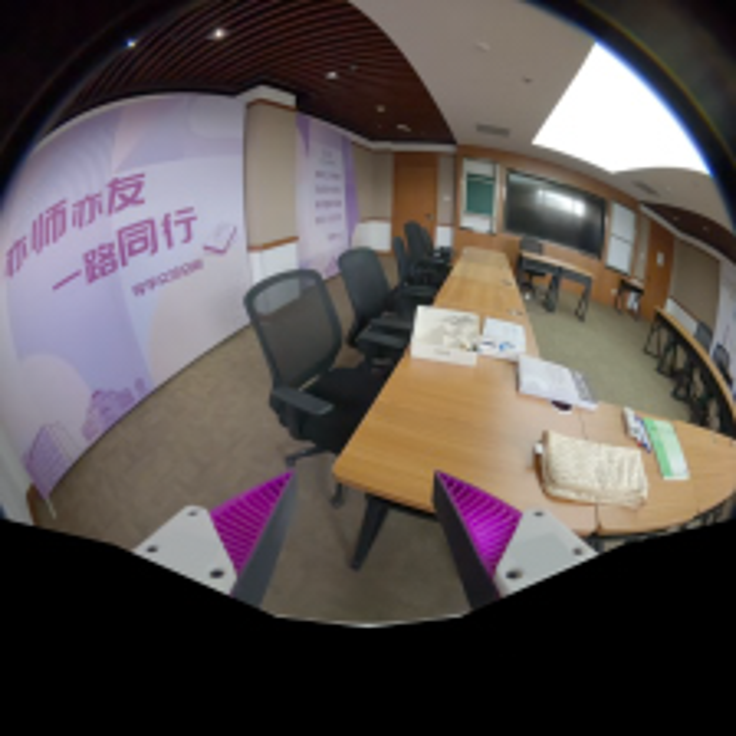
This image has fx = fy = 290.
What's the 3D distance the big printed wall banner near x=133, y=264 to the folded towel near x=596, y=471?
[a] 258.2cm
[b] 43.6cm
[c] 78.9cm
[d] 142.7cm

a

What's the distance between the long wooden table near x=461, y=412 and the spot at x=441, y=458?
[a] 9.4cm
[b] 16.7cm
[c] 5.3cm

b

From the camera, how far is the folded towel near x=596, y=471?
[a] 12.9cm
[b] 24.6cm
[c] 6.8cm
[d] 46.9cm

d

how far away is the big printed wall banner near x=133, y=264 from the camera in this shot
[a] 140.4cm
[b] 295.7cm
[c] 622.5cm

a

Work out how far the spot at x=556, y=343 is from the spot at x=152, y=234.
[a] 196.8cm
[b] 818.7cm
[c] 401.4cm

c

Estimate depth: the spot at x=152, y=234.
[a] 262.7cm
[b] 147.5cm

b

